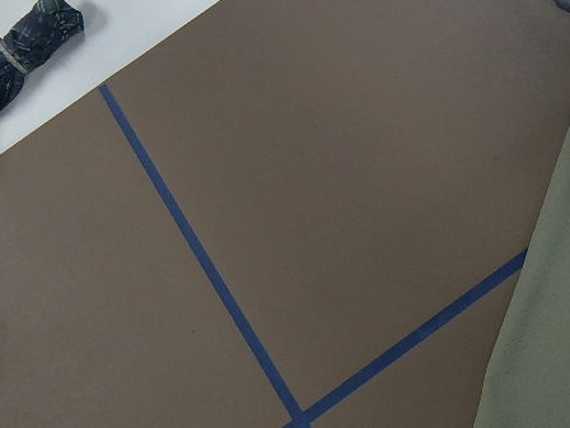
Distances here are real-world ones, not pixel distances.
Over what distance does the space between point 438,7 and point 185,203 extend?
30.7 centimetres

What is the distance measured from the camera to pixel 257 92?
0.580 metres

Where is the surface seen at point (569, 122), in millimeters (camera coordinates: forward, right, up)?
(488, 241, 77)

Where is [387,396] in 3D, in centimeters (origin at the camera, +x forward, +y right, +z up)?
(45.9, 7.9, -14.1)

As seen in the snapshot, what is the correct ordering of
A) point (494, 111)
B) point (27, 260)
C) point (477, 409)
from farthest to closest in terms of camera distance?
1. point (27, 260)
2. point (494, 111)
3. point (477, 409)

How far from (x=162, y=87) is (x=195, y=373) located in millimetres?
290

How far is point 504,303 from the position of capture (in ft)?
1.499

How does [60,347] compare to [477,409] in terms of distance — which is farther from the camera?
[60,347]

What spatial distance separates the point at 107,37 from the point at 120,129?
0.237 metres

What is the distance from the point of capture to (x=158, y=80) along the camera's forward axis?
0.617m

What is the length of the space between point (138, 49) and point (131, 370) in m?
0.426

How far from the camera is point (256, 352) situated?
1.634ft

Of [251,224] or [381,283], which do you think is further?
[251,224]

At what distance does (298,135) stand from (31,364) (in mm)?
318

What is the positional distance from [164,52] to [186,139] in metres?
0.110

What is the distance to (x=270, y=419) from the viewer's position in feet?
1.566

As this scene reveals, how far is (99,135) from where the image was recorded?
614mm

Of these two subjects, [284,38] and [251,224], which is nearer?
[251,224]

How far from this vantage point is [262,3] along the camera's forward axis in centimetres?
61.4

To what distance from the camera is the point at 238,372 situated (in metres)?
0.496

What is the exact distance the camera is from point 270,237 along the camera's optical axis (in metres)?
0.528

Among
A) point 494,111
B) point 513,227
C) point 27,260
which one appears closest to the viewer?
point 513,227

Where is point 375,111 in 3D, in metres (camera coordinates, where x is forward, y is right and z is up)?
(0.539, 0.084, 0.095)
